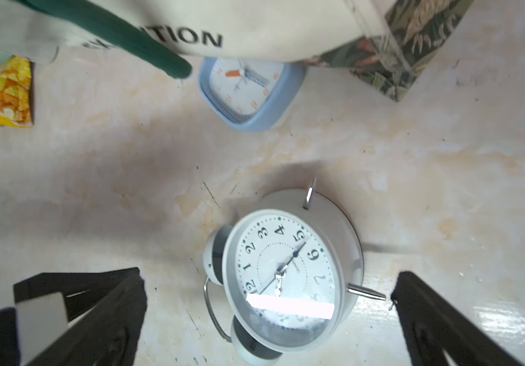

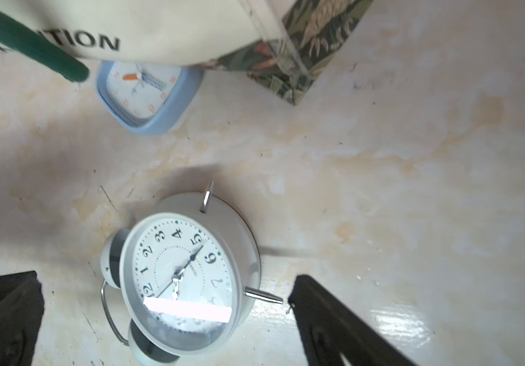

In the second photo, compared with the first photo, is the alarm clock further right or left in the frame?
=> Left.
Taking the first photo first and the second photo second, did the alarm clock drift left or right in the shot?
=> Left.
